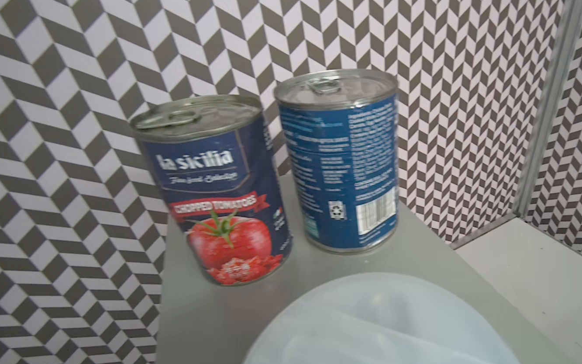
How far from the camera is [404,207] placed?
0.859ft

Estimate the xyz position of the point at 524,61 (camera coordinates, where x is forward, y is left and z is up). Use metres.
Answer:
(0.545, -0.494, 0.248)

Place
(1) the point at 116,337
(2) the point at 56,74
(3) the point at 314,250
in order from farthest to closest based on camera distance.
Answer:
(1) the point at 116,337
(2) the point at 56,74
(3) the point at 314,250

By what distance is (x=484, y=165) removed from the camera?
63.0 centimetres

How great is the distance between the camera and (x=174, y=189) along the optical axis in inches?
7.81

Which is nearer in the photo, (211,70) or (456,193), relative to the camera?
(211,70)

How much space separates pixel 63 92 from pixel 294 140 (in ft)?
0.969

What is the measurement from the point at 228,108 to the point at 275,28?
0.807ft

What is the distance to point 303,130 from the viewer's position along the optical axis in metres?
0.192

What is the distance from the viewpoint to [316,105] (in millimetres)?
178

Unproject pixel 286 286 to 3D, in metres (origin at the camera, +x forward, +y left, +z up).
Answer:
(0.217, 0.002, -0.072)

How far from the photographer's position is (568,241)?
629 mm

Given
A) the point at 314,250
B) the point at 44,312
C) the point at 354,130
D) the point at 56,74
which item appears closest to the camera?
the point at 354,130

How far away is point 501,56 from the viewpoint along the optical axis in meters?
0.524

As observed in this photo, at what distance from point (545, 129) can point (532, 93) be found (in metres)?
0.108

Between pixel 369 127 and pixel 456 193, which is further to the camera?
pixel 456 193

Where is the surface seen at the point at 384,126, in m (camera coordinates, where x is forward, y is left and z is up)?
(0.186, -0.062, 0.034)

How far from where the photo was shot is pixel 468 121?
564 millimetres

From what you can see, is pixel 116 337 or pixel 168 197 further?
pixel 116 337

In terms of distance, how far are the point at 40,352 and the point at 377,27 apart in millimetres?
635

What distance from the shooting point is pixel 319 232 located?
0.229 m

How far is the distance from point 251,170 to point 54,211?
1.093 feet

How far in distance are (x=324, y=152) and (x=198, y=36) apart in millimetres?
272
